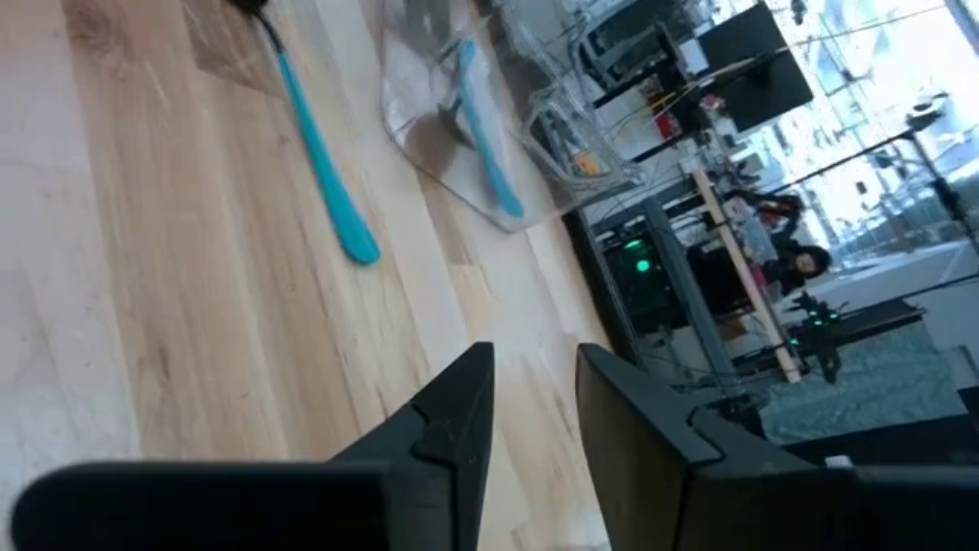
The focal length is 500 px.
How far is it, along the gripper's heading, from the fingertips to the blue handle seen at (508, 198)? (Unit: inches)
Close to 10.3 in.
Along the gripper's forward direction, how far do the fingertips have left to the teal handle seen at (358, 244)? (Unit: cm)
The teal handle seen at (358, 244) is 13.7 cm ahead.
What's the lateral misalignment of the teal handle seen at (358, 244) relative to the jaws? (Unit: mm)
My estimate is 75 mm left.
